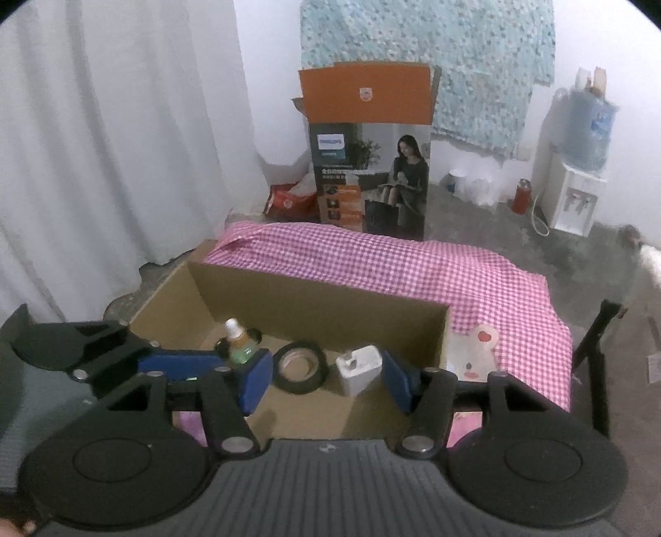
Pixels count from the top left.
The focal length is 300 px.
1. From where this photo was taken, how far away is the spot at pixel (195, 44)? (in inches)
That's 37.8 inches.
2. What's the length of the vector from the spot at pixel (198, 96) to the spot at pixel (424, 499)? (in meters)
1.505 meters
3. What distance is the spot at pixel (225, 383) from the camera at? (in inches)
I'd say 3.4 inches.
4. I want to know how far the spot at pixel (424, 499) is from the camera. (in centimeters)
4.2 centimeters.
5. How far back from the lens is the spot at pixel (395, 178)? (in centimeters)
Maybe 105.8 centimeters.
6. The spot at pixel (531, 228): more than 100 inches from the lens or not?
No
